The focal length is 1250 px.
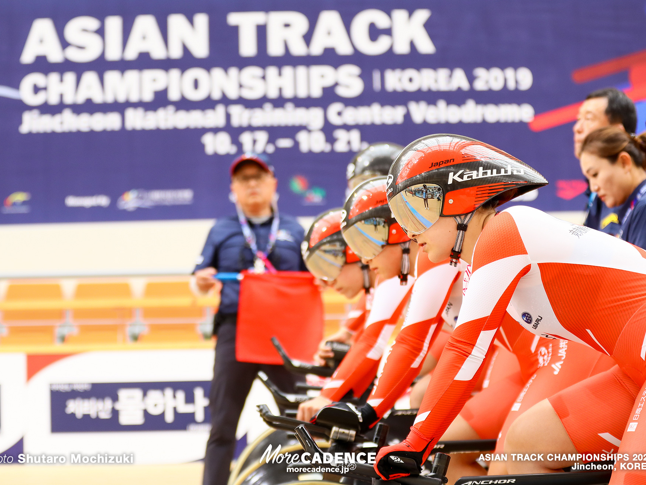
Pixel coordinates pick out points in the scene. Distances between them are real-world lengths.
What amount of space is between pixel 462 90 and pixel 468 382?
11742 mm

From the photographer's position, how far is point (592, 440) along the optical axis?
3235 mm

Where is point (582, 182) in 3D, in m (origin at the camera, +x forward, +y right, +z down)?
(14.39, 2.99, -0.69)

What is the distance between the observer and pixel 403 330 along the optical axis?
4.03 m

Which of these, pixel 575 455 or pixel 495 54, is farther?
pixel 495 54

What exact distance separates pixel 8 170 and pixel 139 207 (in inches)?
62.7

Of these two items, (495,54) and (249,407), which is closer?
(249,407)

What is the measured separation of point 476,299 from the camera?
3.10 metres

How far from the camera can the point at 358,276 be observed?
580 cm

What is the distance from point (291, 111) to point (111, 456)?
31.8 feet

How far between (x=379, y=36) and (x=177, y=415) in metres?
6.01

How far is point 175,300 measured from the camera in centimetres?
1280

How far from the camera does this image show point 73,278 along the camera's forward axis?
14.3 m

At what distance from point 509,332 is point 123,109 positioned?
10679mm

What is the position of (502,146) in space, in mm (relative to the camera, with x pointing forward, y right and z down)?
(14388, 2074, -1101)

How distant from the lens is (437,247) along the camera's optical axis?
3430mm

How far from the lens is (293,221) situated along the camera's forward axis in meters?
8.98

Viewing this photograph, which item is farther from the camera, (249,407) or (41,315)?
(41,315)

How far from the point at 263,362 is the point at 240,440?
286 cm

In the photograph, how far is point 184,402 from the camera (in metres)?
10.6

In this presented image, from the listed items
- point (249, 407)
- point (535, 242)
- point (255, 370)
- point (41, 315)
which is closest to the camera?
point (535, 242)

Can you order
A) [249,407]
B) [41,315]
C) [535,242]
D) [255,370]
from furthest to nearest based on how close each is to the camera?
[41,315]
[249,407]
[255,370]
[535,242]

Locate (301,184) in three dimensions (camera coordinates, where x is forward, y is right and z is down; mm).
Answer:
(14827, -256, -690)
